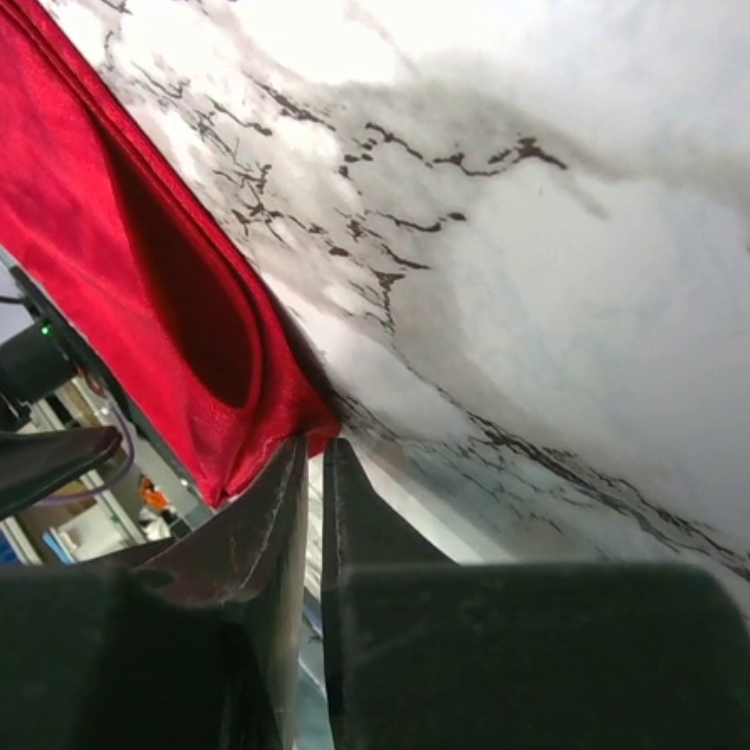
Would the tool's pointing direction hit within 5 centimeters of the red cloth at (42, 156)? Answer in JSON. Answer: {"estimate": false}
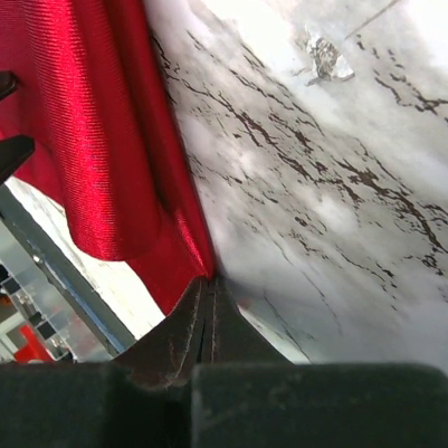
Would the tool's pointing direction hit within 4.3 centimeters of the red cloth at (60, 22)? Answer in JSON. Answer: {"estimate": false}
